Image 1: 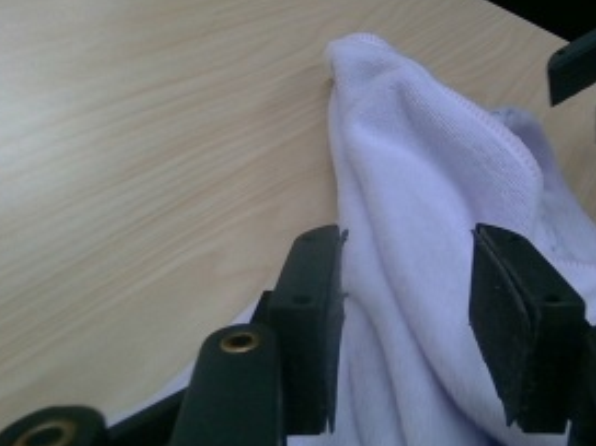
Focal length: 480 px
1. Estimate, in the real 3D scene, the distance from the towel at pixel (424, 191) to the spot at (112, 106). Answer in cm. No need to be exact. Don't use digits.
seventeen centimetres
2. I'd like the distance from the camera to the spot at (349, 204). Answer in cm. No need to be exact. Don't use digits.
twenty-three centimetres
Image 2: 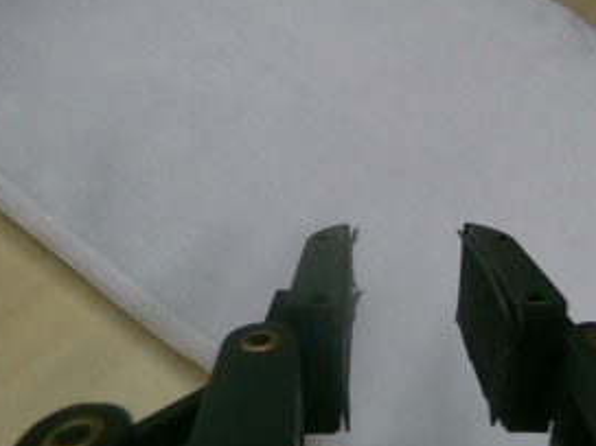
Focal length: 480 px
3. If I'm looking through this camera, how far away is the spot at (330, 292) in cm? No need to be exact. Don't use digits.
eight centimetres
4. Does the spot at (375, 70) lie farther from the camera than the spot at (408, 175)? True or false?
true
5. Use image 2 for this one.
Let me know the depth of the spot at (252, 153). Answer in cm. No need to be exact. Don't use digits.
twenty centimetres
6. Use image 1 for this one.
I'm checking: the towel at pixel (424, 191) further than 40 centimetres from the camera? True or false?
false
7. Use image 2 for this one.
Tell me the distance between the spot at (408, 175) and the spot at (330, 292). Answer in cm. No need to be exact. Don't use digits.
fifteen centimetres
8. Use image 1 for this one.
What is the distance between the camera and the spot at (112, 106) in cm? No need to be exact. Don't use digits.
twenty-seven centimetres
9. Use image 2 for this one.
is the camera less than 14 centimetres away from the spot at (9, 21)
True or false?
false
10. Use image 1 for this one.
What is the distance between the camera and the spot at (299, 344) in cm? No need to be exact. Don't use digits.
seven centimetres
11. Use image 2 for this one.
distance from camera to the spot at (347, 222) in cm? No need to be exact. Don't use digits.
nineteen centimetres
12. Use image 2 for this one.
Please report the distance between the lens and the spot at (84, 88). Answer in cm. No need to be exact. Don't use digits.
twenty centimetres
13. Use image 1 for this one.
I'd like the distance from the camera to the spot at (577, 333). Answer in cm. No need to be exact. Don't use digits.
seven centimetres
